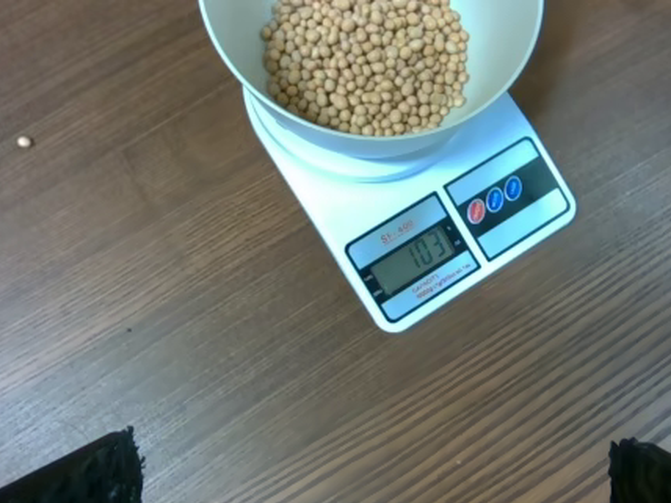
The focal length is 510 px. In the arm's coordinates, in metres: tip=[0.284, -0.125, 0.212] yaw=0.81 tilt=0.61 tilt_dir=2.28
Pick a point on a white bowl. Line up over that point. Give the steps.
White bowl: pixel (500, 22)
Where the gripper would land: (362, 391)
Offset right in the picture: about 0.072 m
Offset up in the picture: about 0.204 m
Picture right, in the arm's axes = (cos(yaw), sin(yaw)) = (cos(0.81), sin(0.81)) = (0.689, 0.724)
Picture up, in the arm's axes = (-sin(yaw), cos(yaw)) = (-0.724, 0.689)
Move = offset right * picture right + offset up * picture up = 0.072 * (0.689, 0.724) + 0.204 * (-0.724, 0.689) = (-0.098, 0.193) m
New position = tip + move = (0.284, -0.125) + (-0.098, 0.193) = (0.186, 0.068) m
Length of the move = sqrt((-0.098)^2 + 0.193^2) = 0.216 m
Lined up before moving (within 0.02 m)? 0.216 >= 0.02, so no
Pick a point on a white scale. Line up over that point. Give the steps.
White scale: pixel (427, 218)
Where the gripper would land: (362, 391)
Offset right in the picture: about 0.038 m
Offset up in the picture: about 0.107 m
Picture right, in the arm's axes = (cos(yaw), sin(yaw)) = (cos(0.81), sin(0.81)) = (0.689, 0.724)
Picture up, in the arm's axes = (-sin(yaw), cos(yaw)) = (-0.724, 0.689)
Move = offset right * picture right + offset up * picture up = 0.038 * (0.689, 0.724) + 0.107 * (-0.724, 0.689) = (-0.051, 0.101) m
New position = tip + move = (0.284, -0.125) + (-0.051, 0.101) = (0.233, -0.024) m
Length of the move = sqrt((-0.051)^2 + 0.101^2) = 0.113 m
Lined up before moving (within 0.02 m)? 0.113 >= 0.02, so no
